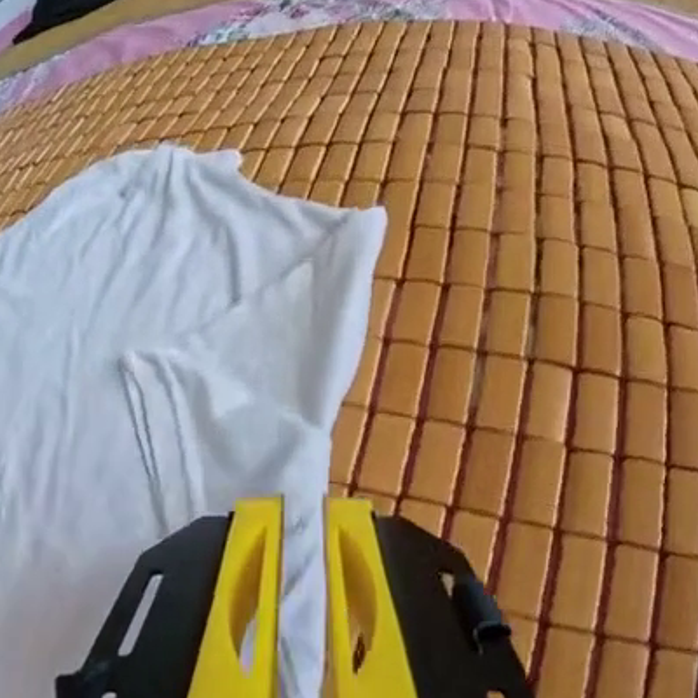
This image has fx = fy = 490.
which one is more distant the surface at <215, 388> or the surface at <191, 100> The surface at <191, 100>, it's more distant.
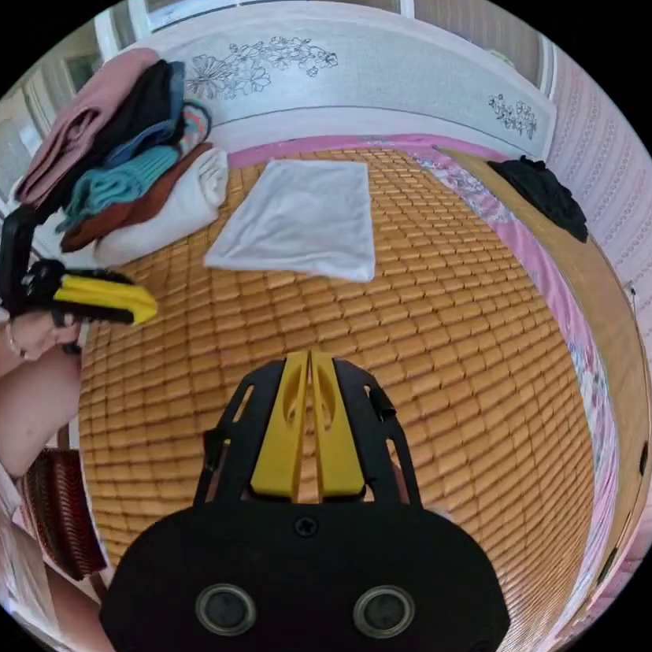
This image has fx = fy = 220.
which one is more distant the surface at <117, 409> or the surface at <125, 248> The surface at <125, 248>, it's more distant.
